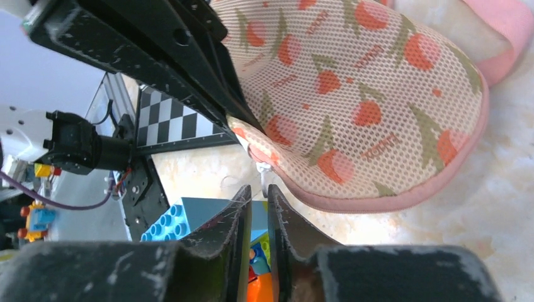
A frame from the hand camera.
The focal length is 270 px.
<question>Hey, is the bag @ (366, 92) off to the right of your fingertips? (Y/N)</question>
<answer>Y</answer>
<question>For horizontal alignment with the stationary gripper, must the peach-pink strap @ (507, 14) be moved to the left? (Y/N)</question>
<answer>Y</answer>
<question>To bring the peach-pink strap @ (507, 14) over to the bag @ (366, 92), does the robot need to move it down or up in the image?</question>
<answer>down</answer>
